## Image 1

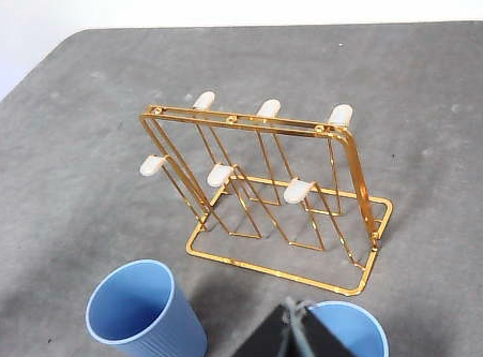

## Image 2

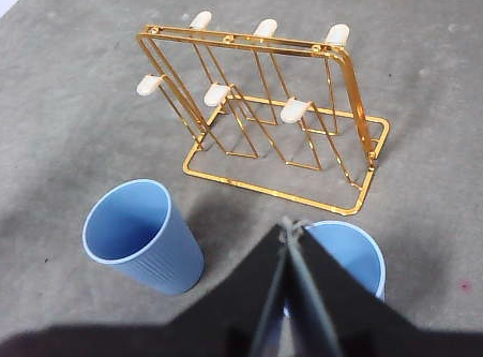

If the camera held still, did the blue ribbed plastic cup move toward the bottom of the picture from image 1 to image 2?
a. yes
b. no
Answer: b.
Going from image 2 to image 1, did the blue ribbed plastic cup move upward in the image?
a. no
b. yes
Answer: a.
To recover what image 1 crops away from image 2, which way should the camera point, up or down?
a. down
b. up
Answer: a.
